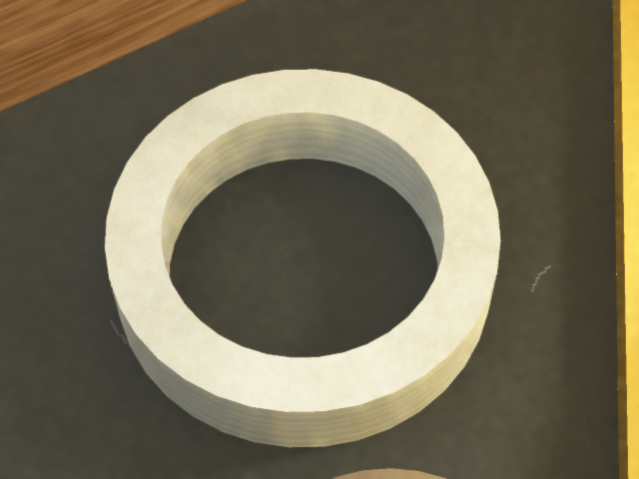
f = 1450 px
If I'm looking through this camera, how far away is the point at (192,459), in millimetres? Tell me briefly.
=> It's about 381 millimetres away.
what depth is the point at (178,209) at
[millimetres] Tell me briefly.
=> 406 millimetres or so.
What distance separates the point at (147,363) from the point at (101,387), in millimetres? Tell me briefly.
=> Around 17 millimetres, point to point.
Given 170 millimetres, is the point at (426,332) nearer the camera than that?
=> no
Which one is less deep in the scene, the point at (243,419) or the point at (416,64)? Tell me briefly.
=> The point at (243,419) is in front.
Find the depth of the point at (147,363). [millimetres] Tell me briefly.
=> 384 millimetres or so.
